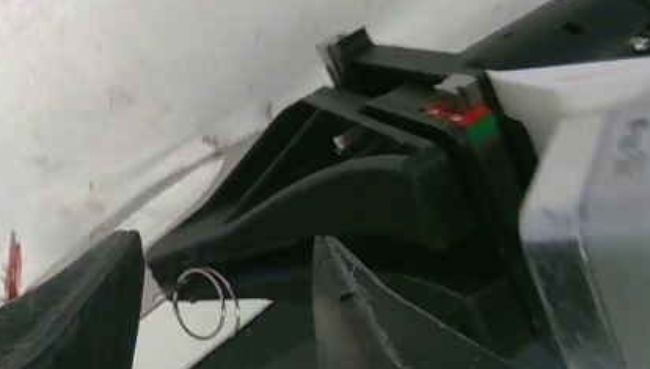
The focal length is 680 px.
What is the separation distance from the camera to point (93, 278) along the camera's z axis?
4.25 inches

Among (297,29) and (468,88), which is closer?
(468,88)

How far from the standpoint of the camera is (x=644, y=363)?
4.59 inches

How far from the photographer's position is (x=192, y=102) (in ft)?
1.20

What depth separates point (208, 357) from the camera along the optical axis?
1.286 ft

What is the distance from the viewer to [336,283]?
0.11m

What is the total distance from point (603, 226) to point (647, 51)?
10.5cm

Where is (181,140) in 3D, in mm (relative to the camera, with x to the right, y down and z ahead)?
(-80, -24, 368)

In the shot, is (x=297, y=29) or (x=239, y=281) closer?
(x=239, y=281)

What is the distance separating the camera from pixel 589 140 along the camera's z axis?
0.12m

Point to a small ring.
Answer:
(208, 303)

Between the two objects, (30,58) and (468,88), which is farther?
(30,58)

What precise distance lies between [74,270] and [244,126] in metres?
0.27

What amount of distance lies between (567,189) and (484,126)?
1.75 inches

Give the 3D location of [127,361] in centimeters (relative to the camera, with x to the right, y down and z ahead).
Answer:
(-3.9, 3.5, 13.1)

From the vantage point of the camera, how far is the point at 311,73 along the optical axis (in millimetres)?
386

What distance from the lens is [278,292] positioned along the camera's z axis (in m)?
0.21

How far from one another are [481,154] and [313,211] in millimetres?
53
